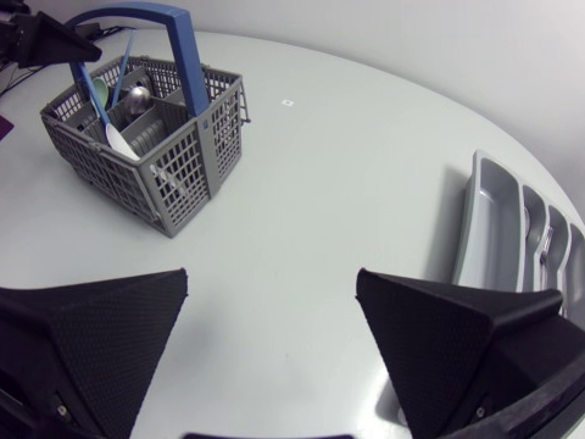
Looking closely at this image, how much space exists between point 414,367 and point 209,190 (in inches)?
10.40

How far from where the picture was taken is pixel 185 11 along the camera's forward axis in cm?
14.3

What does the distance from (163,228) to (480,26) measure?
685 mm

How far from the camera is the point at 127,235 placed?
10.62 inches

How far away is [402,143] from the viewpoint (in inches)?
15.79

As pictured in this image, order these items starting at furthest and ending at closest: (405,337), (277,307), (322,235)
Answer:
(322,235)
(277,307)
(405,337)

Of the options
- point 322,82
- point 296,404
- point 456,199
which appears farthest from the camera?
point 322,82

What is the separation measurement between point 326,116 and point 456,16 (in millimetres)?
395

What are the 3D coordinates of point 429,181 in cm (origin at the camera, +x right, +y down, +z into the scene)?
(19.8, -5.3, 36.2)

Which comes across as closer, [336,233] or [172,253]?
[172,253]

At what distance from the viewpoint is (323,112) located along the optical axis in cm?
42.3

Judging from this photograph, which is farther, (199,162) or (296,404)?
(199,162)

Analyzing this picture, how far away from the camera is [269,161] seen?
13.78 inches

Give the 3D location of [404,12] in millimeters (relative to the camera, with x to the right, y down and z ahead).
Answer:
(250, -437, 438)

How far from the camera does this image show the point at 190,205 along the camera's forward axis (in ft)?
0.894

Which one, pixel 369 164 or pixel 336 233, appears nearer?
pixel 336 233

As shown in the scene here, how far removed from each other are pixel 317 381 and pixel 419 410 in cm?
17.8

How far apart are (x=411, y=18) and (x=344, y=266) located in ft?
1.785

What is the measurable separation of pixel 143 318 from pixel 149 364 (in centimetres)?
1.6

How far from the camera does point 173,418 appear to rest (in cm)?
17.7

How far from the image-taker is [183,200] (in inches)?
10.06

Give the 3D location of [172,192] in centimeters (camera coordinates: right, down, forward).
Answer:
(-10.8, -2.4, 23.3)

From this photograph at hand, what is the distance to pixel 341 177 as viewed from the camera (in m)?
0.346
